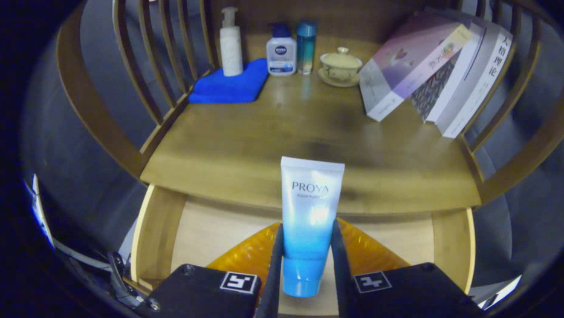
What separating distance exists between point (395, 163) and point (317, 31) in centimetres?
32.2

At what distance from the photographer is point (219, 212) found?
327 mm

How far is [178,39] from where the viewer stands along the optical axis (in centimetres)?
24.2

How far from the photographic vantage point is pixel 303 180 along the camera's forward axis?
0.122 m

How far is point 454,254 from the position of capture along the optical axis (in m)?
0.181

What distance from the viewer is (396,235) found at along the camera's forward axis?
0.906 feet

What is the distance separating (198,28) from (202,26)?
13 millimetres

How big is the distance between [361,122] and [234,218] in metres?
0.282

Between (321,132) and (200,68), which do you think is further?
(200,68)

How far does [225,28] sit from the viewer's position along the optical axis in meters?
0.281

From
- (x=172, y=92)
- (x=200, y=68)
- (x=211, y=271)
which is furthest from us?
(x=200, y=68)

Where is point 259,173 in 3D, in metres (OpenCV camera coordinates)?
(-0.028, 0.021, 0.239)

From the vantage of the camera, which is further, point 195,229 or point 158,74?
point 195,229

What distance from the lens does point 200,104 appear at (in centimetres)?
33.4

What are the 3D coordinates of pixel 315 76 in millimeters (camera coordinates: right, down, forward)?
(68, -204, 380)

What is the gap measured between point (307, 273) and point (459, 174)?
0.276 m

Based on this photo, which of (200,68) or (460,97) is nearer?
(460,97)

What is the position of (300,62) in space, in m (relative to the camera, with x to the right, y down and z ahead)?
(0.031, -0.230, 0.360)

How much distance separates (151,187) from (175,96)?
0.599 feet

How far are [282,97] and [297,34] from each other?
15.3 centimetres

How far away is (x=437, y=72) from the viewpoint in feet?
0.703

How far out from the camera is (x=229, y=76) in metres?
0.366

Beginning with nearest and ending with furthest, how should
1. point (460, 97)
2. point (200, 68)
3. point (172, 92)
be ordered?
point (460, 97)
point (172, 92)
point (200, 68)
